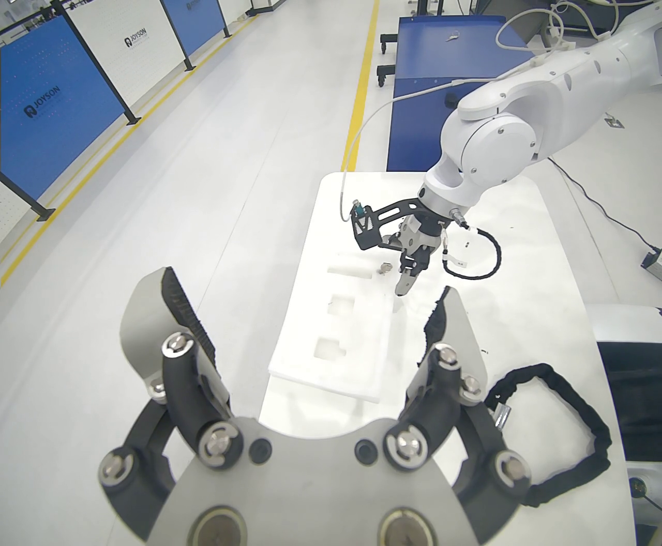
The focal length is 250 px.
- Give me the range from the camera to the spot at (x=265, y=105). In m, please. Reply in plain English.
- I'd say 2.39 m.
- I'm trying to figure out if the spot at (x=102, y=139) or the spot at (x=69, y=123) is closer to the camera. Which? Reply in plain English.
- The spot at (x=69, y=123) is in front.
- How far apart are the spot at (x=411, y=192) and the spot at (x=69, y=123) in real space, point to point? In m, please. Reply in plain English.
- Approximately 3.18 m.
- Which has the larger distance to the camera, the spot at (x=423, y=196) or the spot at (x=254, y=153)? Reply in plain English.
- I think the spot at (x=254, y=153).
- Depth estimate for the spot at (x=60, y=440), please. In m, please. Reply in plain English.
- It's roughly 1.01 m from the lens.
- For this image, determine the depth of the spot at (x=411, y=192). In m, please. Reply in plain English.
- I'd say 0.69 m.
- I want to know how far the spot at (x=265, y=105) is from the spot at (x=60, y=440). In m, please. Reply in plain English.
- Roughly 2.89 m.
